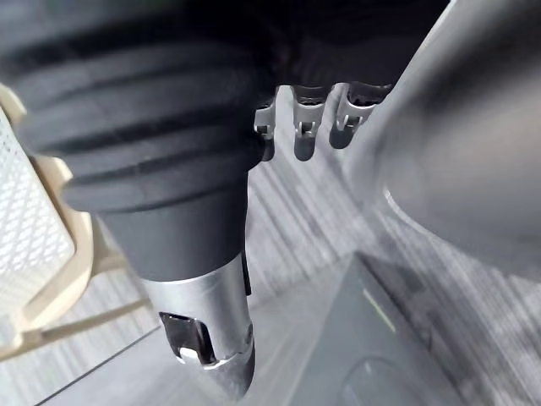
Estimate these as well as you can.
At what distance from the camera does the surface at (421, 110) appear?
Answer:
~169 millimetres
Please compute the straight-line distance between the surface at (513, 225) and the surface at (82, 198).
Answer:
~212 millimetres
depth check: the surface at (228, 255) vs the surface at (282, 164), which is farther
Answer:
the surface at (282, 164)
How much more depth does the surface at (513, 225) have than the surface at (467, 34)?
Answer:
~20 millimetres
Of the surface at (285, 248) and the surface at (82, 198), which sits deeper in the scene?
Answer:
the surface at (285, 248)
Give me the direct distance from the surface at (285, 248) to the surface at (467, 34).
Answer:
~597 millimetres
